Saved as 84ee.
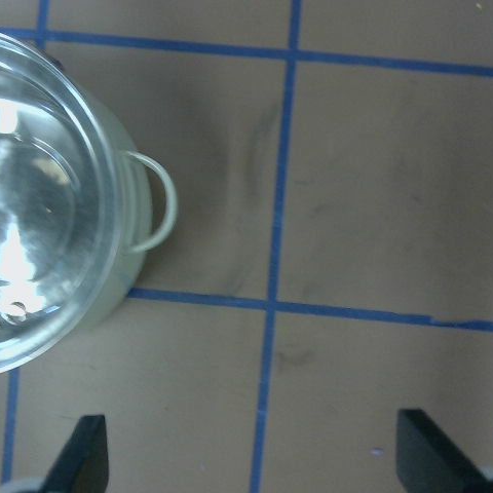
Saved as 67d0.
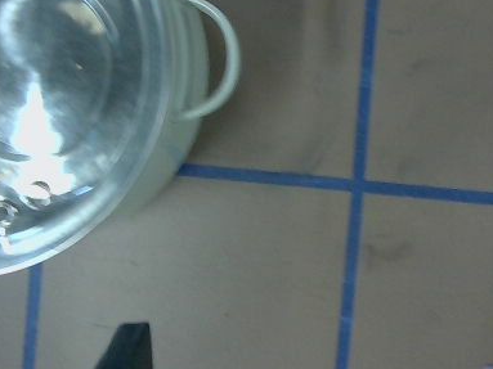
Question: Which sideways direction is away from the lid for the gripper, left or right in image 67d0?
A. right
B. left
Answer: A. right

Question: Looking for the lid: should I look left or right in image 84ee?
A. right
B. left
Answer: B. left

